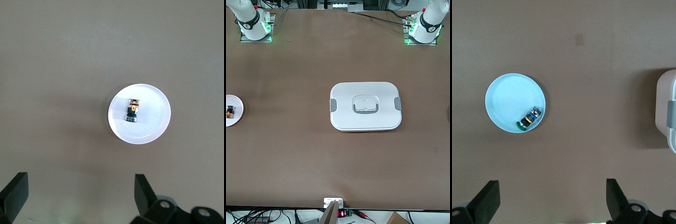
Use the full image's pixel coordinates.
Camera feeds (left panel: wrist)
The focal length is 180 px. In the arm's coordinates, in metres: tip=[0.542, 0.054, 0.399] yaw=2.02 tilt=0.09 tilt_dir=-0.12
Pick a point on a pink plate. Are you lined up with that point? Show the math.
Pink plate: pixel (150, 132)
Where the gripper would land: (96, 105)
Error right in the image ≈ 0.167 m
Error up in the image ≈ -0.084 m
Image right, in the arm's axes = (cos(yaw), sin(yaw)) = (cos(2.02), sin(2.02)) = (-0.434, 0.901)
Image up, in the arm's axes = (-sin(yaw), cos(yaw)) = (-0.901, -0.434)
Move = error right × image right + error up × image up = 0.167 × (-0.434, 0.901) + (-0.084) × (-0.901, -0.434) = (0.003, 0.187) m
New position = tip + move = (0.542, 0.054) + (0.003, 0.187) = (0.545, 0.241) m
Distance to move = √(0.003² + 0.187²) = 0.187 m
Lined up (within 0.02 m)? 0.187 ≥ 0.02, so no
